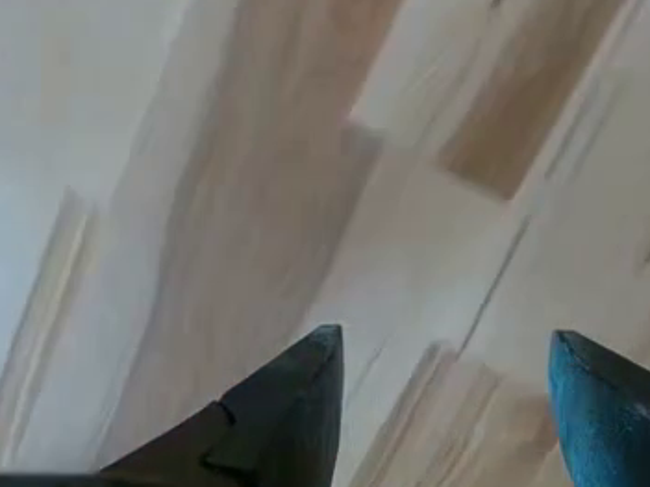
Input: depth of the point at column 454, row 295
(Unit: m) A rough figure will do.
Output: Roughly 0.15m from the viewpoint.
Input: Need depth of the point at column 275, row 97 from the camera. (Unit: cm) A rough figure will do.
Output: The depth is 15cm.
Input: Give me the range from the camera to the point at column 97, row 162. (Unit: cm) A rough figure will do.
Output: Roughly 16cm from the viewpoint.
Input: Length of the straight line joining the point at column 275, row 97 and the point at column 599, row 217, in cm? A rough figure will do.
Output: Close to 8cm.
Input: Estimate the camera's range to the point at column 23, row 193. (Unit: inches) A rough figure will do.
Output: It's 6in away.
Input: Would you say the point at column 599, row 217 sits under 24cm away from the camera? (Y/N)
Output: Y
